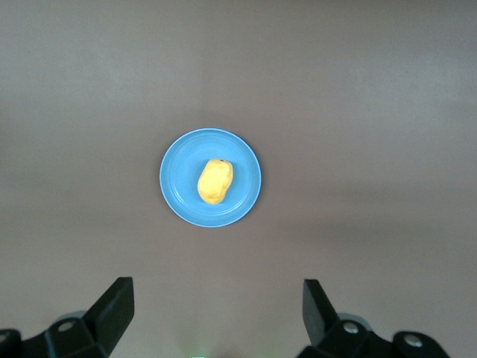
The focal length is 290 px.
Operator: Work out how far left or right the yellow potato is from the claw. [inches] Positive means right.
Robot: -1.2
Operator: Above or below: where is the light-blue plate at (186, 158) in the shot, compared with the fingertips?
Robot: above
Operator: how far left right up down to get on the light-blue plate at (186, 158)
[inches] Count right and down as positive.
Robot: (-3.6, -2.2)
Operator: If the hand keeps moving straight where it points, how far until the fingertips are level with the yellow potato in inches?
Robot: 15.0
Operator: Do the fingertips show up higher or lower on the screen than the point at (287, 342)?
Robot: higher
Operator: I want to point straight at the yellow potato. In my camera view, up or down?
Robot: up
